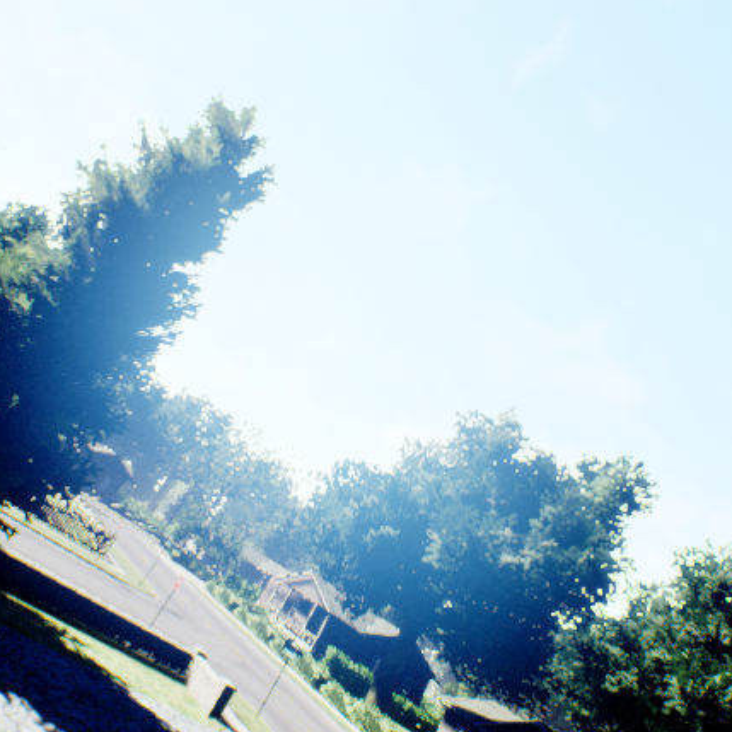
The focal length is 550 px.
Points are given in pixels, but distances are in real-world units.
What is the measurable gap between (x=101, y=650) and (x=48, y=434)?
702 centimetres

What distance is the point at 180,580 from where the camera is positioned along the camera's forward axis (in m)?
21.3

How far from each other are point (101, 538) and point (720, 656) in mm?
51423

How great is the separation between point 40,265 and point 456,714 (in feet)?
170

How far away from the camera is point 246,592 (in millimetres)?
69519

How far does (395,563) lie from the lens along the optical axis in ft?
122

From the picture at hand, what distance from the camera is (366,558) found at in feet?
124

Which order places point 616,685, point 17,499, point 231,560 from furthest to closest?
point 231,560 > point 616,685 > point 17,499

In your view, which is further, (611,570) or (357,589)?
(357,589)

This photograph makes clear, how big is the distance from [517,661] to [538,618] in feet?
8.99

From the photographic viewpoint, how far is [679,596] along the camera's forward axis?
5666cm

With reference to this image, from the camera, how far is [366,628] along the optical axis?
55174 mm

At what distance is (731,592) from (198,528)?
2098 inches

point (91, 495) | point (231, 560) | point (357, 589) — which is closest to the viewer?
point (357, 589)

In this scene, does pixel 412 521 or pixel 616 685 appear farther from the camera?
pixel 616 685

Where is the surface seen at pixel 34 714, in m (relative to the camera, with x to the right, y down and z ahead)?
(-6.08, 6.32, 10.27)

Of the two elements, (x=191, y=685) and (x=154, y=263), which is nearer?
(x=154, y=263)

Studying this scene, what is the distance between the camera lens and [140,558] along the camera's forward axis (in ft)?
144

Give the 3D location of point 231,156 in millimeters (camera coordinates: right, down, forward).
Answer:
(-4389, -6837, 17071)

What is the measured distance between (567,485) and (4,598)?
125 ft

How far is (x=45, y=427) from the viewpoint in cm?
1355

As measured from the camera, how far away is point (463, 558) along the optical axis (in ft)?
107

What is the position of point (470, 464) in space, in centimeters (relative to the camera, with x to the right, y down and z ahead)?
(817, 767, 4441)
